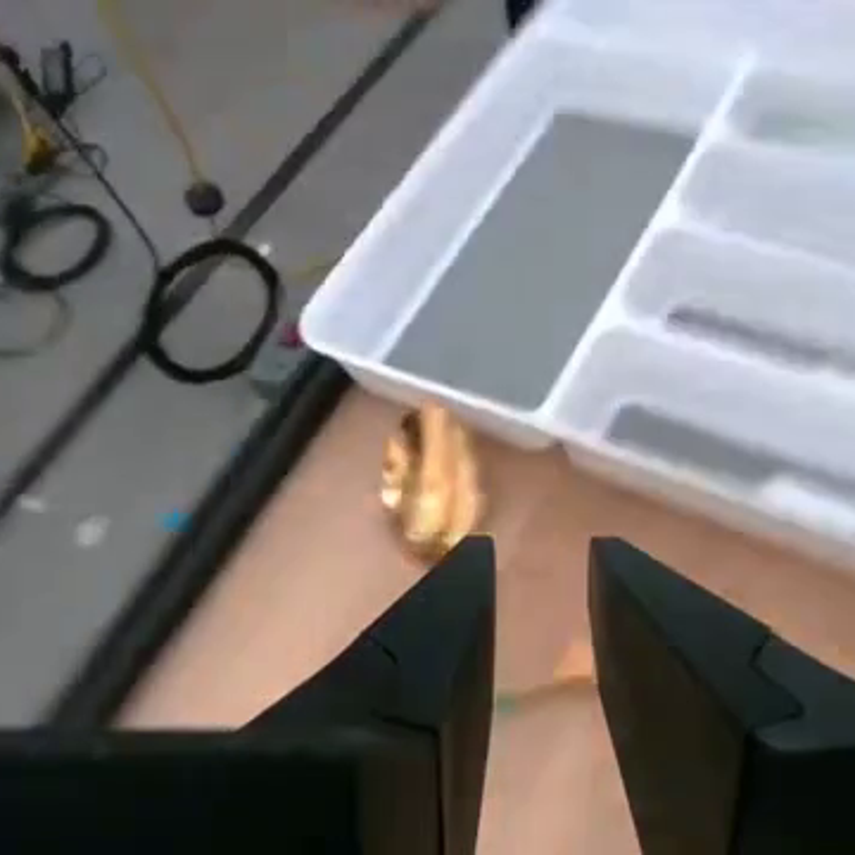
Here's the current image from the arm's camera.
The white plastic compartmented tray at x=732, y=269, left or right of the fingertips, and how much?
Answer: 9cm to the right.
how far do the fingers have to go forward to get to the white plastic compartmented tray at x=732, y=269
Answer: 23cm.
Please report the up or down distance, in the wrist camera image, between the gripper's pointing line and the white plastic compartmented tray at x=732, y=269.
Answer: 1cm up.
